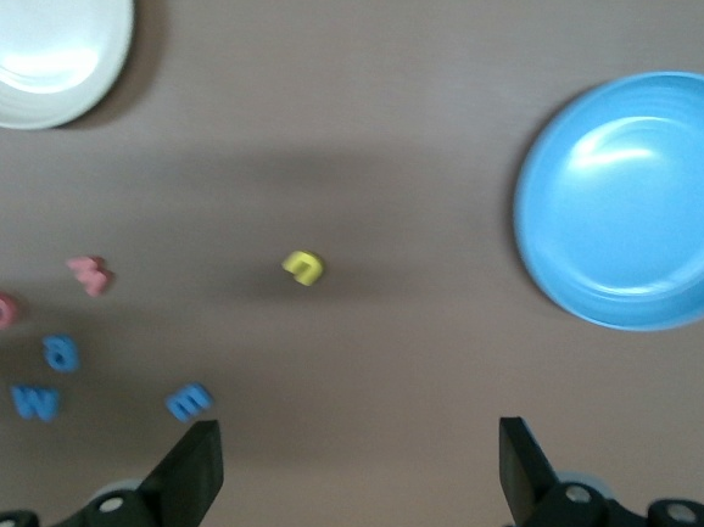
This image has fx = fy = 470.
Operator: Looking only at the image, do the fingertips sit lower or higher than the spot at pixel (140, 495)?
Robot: Higher
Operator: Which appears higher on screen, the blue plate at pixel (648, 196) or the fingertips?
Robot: The blue plate at pixel (648, 196)
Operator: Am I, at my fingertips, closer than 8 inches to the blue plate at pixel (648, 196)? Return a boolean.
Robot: False
